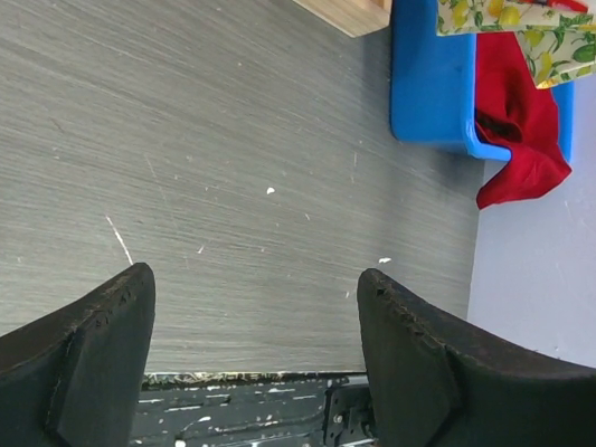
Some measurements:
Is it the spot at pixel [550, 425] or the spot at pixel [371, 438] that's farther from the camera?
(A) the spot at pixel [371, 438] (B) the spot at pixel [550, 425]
(A)
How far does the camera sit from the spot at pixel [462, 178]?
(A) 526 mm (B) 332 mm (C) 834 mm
(C)
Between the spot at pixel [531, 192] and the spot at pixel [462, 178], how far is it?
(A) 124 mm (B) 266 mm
(A)
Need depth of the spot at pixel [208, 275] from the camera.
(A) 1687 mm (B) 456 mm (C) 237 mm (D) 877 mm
(B)
